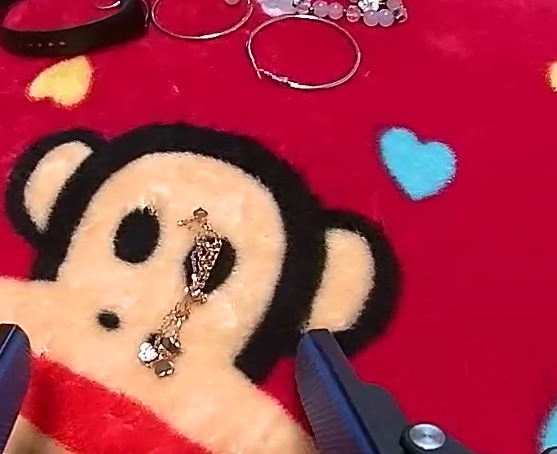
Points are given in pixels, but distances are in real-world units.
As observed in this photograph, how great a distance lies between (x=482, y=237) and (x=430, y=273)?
0.025 meters

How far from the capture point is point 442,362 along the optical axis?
0.466 ft

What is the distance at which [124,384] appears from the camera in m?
0.134

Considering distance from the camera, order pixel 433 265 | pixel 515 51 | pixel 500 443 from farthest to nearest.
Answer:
pixel 515 51
pixel 433 265
pixel 500 443

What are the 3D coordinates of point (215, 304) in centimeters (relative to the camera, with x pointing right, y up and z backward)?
(-1.8, -2.3, -14.8)

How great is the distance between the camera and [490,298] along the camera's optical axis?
153 mm

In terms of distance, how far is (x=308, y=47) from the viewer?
209 millimetres

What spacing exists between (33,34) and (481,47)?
0.682 ft

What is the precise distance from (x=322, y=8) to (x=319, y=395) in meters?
0.177

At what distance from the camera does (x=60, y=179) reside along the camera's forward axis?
168 millimetres

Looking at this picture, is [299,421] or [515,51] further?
[515,51]

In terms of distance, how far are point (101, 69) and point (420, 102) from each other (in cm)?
13.5

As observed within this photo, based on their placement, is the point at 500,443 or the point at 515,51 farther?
the point at 515,51

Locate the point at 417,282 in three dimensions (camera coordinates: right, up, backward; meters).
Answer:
(0.045, -0.017, -0.155)

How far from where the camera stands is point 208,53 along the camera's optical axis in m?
0.205

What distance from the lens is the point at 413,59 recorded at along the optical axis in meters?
0.209

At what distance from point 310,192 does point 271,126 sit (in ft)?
0.105

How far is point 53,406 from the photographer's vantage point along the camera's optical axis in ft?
0.420

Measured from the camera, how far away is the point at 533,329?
0.486 ft

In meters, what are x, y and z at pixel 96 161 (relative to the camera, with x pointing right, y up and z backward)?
(-0.066, 0.024, -0.173)

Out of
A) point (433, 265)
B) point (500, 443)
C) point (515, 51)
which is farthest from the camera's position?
point (515, 51)

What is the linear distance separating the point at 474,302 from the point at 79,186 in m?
0.140

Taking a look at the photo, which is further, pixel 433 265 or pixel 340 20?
pixel 340 20
